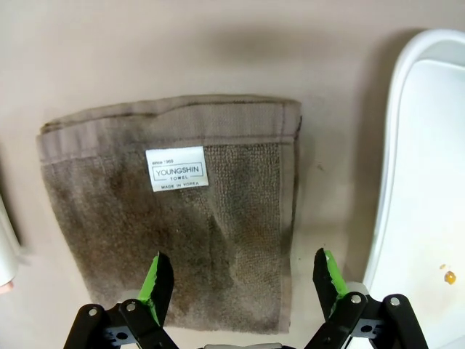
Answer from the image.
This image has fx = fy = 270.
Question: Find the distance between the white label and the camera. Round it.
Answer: around 0.14 m

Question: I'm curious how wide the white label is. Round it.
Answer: around 0.02 m

